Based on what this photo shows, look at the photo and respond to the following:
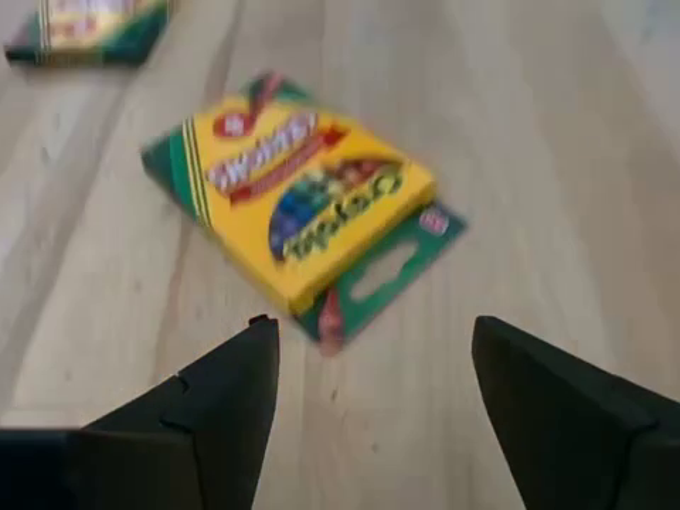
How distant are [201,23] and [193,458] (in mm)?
256

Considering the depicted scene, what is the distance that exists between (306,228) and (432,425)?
75 millimetres

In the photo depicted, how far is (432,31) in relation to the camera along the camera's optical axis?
234mm

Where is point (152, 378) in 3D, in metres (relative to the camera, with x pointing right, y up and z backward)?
(-0.060, -0.040, -0.144)

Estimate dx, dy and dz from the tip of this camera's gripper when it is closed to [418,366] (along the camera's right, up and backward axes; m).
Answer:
(0.016, -0.015, -0.033)

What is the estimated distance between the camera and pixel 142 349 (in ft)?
0.492

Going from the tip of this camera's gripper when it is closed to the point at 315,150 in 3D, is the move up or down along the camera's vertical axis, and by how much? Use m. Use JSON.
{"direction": "up", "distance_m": 0.060}

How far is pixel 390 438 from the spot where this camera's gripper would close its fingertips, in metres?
0.040

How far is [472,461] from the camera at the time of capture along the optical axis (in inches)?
4.98

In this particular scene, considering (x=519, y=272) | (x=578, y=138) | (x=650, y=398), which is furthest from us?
(x=578, y=138)

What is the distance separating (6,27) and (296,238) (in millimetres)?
249

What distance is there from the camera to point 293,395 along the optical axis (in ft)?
0.456

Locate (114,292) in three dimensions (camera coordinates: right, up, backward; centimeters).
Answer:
(-8.2, -1.4, -16.2)

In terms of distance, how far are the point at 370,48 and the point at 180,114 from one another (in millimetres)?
99

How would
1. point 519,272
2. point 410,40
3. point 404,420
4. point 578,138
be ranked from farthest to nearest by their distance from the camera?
point 410,40 > point 578,138 > point 519,272 > point 404,420

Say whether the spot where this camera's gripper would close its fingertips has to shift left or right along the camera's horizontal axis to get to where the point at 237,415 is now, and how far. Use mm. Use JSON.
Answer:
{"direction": "left", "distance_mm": 25}

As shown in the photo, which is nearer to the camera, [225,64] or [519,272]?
[519,272]

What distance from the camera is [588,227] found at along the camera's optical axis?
0.542 ft

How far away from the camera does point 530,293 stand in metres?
0.153

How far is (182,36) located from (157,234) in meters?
0.134

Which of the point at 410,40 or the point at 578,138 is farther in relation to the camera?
the point at 410,40

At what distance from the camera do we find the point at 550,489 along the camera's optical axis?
0.076 m

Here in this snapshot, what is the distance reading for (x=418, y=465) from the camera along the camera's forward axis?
127mm

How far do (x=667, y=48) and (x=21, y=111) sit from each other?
312 millimetres

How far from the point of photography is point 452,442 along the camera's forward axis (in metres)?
0.129

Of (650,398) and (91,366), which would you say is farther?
(91,366)

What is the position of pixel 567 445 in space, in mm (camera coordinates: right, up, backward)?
(35, -30, -71)
